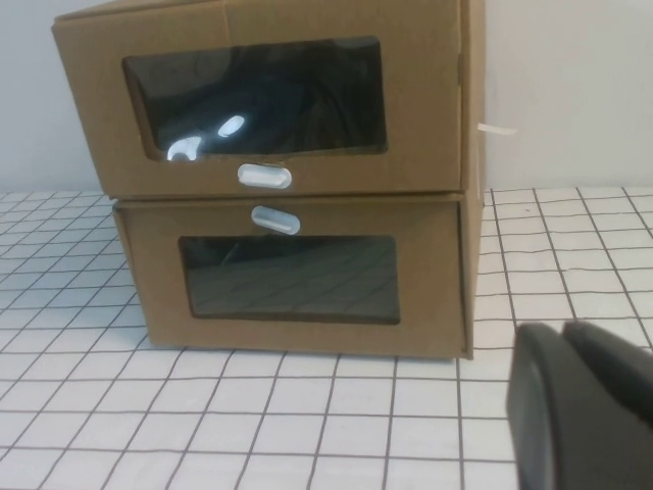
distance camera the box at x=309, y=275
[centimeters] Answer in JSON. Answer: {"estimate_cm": 50.0}
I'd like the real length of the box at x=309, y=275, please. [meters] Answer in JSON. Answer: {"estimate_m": 0.292}
